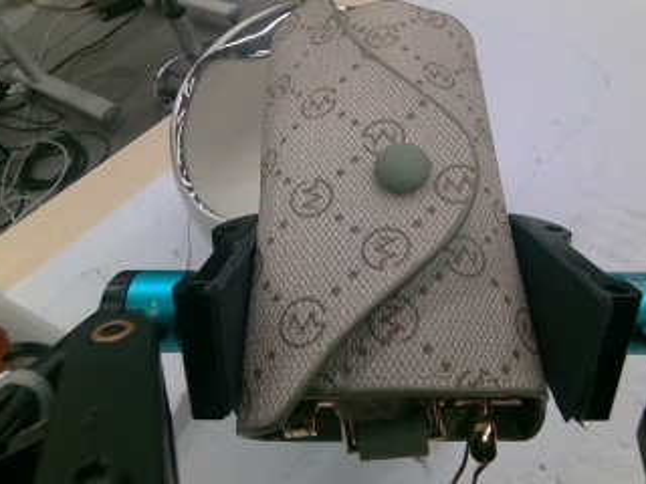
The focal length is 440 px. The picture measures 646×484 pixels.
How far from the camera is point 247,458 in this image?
20.3 centimetres

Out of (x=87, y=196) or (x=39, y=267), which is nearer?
(x=39, y=267)

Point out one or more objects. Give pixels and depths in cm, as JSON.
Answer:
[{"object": "monogrammed key pouch", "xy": [378, 243], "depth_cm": 7.9}]

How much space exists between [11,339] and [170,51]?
1648 mm

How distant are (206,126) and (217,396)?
0.480 ft

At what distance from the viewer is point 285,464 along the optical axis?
0.653ft

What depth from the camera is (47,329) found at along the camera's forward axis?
0.153 meters

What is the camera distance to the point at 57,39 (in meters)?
1.727

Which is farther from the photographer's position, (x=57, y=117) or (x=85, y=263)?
(x=57, y=117)

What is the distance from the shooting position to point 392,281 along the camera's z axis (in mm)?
76

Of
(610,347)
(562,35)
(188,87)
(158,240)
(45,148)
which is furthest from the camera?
(45,148)

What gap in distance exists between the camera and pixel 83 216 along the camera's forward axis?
0.320 m

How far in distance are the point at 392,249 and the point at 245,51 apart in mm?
136

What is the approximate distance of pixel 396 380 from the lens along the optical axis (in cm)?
7.2

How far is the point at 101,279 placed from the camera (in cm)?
27.4

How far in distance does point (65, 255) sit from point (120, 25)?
1.763m

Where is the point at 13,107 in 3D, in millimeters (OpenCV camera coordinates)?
(-1021, -444, 1498)

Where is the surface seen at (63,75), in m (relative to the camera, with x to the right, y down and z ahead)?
(-0.905, -0.583, 1.577)
